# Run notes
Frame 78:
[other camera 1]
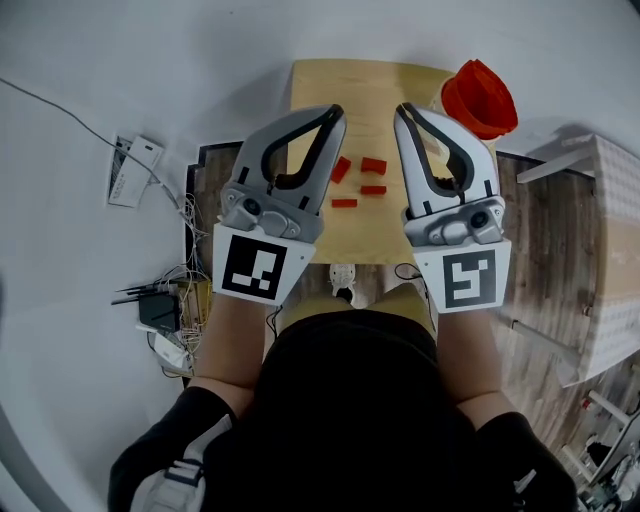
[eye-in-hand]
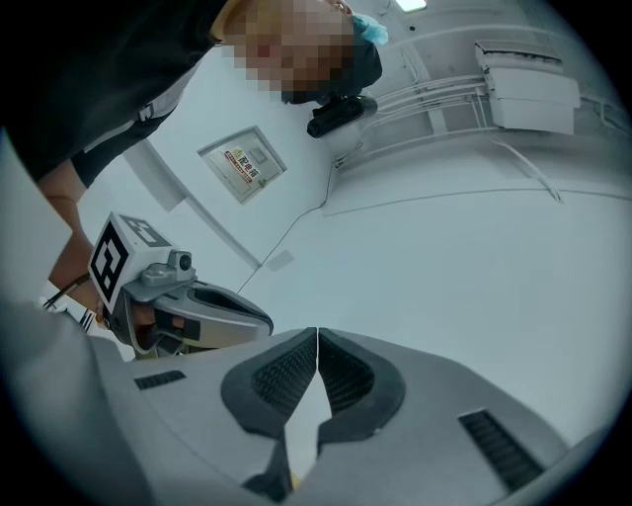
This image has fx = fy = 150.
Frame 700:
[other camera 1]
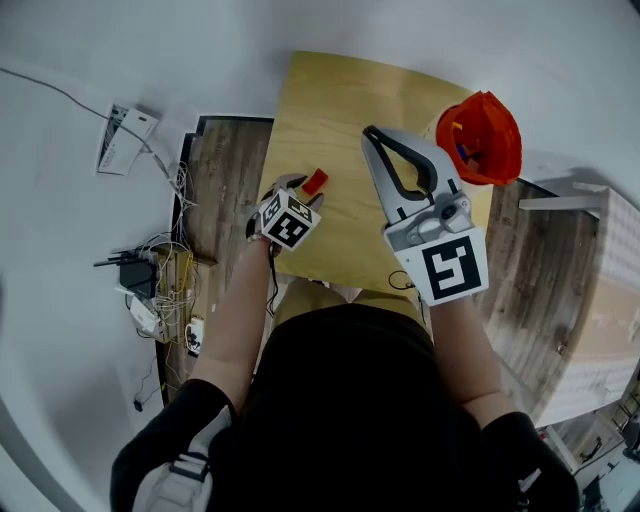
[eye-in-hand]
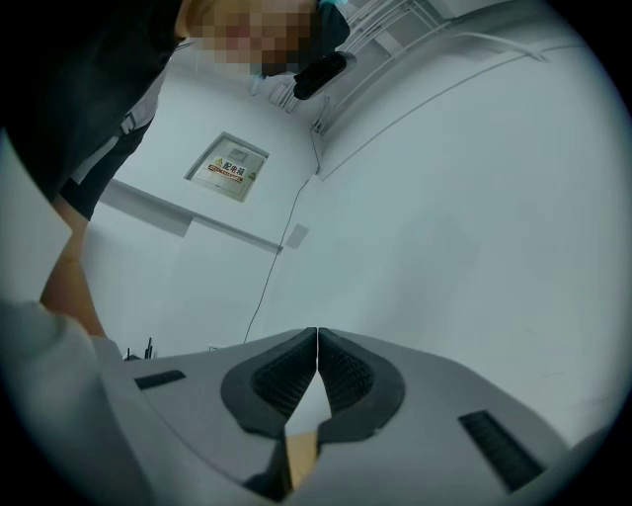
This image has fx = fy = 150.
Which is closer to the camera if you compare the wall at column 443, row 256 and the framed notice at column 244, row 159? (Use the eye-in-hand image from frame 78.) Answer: The wall is closer to the camera.
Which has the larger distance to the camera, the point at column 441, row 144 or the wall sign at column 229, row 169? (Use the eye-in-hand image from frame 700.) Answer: The wall sign at column 229, row 169, by depth.
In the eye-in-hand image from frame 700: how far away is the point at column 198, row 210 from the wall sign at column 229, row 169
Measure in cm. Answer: About 41.6 cm.
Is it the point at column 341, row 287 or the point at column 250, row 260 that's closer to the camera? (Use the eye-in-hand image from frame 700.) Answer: The point at column 341, row 287.
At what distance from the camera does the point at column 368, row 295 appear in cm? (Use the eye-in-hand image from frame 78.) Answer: The depth is 57.5 cm.
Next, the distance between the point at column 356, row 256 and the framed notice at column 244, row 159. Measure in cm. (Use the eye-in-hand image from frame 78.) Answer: Best guess: 103.8 cm.
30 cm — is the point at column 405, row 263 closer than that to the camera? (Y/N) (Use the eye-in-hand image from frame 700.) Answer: N
